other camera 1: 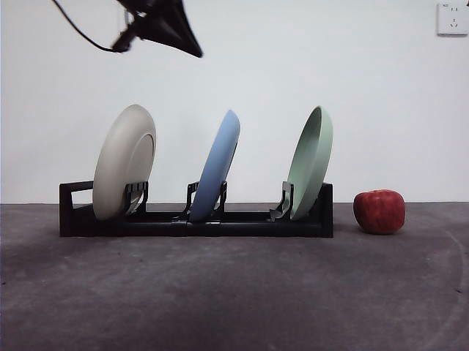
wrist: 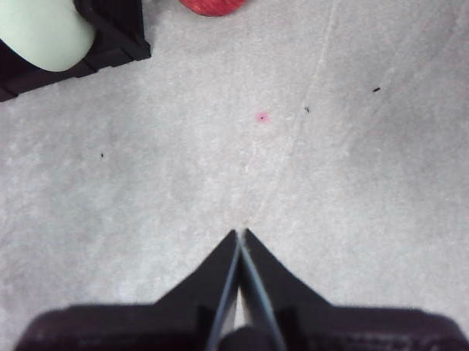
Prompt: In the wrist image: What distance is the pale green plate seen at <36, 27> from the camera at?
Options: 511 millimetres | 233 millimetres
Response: 233 millimetres

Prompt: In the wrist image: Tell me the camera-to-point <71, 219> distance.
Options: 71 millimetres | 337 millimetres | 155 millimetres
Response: 337 millimetres

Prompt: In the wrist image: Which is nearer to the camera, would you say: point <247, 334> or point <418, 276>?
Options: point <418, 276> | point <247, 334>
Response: point <247, 334>

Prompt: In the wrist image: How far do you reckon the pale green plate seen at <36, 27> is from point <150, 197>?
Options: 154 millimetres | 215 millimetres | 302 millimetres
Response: 154 millimetres

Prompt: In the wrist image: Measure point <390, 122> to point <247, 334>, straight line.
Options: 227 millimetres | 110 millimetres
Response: 227 millimetres

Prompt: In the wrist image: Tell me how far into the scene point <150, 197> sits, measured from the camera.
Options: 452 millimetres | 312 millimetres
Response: 312 millimetres

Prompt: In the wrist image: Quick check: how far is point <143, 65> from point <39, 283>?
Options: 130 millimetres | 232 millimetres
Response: 232 millimetres

